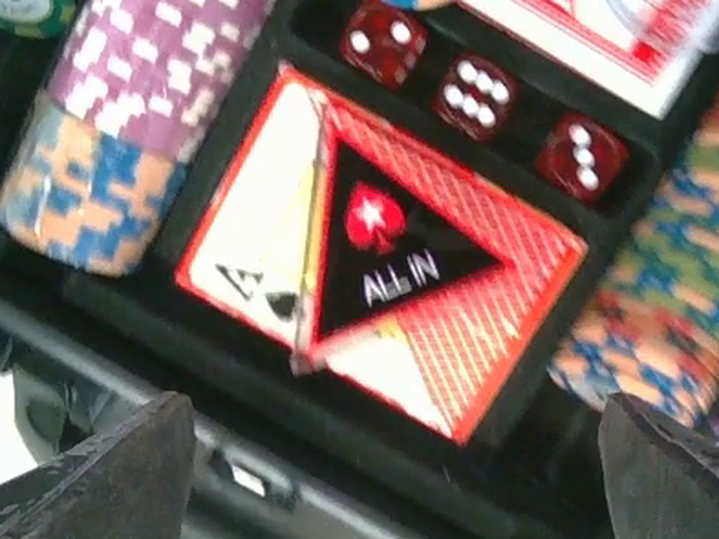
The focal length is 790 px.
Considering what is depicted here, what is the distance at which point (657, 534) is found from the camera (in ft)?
0.363

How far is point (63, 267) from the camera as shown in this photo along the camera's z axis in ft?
0.686

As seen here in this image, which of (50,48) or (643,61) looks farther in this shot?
(50,48)

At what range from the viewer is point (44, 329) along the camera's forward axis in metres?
0.201

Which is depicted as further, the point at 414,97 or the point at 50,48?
the point at 50,48

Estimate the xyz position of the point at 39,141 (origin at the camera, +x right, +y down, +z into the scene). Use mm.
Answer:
(-78, -31, 201)

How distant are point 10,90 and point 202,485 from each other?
0.129 meters

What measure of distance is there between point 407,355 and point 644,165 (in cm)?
8.0

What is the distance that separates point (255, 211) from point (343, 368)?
0.048 m

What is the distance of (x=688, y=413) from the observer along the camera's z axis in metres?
0.192

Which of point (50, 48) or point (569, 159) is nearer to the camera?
point (569, 159)

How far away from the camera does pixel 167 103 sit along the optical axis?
196mm

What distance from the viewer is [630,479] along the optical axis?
4.86 inches

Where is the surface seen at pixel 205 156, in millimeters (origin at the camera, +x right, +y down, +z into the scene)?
(-40, -29, 210)

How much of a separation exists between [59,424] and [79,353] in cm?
3.5

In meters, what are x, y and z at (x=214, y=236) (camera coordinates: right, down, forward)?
(-0.038, -0.008, 0.214)

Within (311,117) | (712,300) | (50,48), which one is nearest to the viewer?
(712,300)

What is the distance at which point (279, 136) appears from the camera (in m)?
0.209

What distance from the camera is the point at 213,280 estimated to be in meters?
0.216

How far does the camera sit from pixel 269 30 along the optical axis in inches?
8.11

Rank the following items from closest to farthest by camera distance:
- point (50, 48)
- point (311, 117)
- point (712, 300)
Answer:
point (712, 300) < point (311, 117) < point (50, 48)

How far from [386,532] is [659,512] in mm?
100

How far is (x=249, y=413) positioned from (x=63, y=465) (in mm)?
100
